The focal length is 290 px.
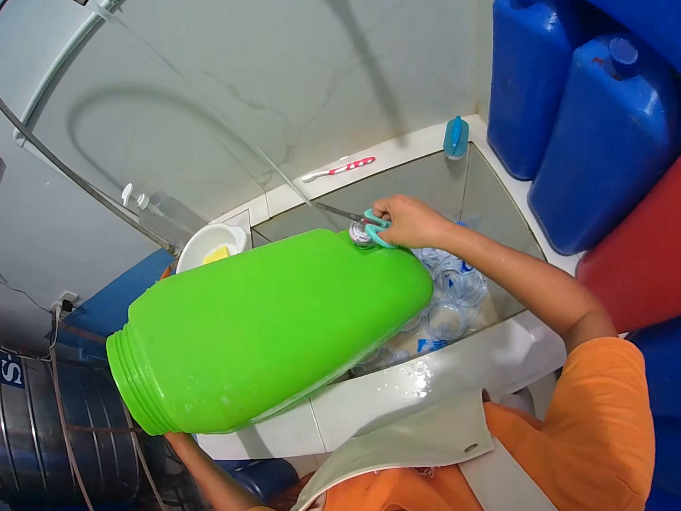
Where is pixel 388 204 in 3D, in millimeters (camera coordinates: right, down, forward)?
(63, -67, 370)

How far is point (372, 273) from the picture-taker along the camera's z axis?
1.135ft

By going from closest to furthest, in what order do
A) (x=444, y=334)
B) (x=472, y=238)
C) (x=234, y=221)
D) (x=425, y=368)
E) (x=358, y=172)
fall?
(x=472, y=238) → (x=425, y=368) → (x=358, y=172) → (x=234, y=221) → (x=444, y=334)

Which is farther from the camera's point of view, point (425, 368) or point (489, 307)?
point (489, 307)

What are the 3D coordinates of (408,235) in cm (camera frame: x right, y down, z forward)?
(8.2, -2.5, 34.1)

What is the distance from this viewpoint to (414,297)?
1.235ft

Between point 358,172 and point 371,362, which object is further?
point 371,362

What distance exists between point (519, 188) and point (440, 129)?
0.856ft

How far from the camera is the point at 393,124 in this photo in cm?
64.5

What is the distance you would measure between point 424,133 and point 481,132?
0.148m

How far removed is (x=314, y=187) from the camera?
26.85 inches

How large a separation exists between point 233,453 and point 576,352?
66.8cm

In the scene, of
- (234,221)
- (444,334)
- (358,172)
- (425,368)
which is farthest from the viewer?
(444,334)

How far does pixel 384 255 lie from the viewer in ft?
1.218

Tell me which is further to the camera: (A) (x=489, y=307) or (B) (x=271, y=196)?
(A) (x=489, y=307)

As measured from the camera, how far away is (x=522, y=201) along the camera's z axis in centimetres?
51.4

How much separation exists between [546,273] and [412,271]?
178mm

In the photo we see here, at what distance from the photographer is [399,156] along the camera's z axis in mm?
647

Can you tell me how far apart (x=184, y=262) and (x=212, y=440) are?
1.438ft

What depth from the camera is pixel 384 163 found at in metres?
0.647

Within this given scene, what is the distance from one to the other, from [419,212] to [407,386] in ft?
1.004

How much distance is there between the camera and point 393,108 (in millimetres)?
602

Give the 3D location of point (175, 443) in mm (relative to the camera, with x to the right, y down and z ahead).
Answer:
(-244, 269, 298)
